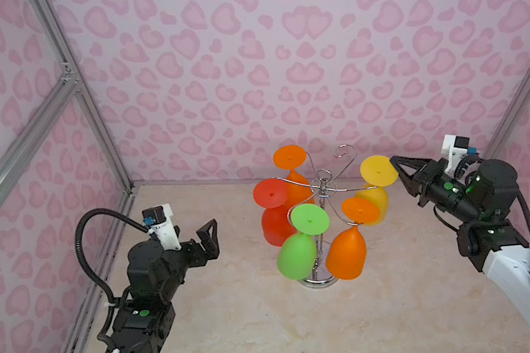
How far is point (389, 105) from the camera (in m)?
1.06
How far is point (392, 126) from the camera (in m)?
1.11
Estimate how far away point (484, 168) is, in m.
0.59
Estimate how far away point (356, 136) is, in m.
1.14
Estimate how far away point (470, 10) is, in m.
0.86
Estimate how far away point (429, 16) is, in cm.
87.4
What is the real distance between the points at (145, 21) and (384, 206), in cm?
70.8
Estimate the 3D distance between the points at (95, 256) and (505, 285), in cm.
104.0
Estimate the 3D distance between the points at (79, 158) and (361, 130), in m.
0.81
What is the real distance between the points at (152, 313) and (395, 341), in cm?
58.4
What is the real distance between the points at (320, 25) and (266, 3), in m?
0.14
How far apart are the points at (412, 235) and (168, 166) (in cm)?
80.3
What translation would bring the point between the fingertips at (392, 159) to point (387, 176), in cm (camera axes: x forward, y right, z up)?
-1.2, -1.3, -3.7
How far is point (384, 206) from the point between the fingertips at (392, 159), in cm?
12.8
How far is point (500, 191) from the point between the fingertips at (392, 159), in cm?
22.7
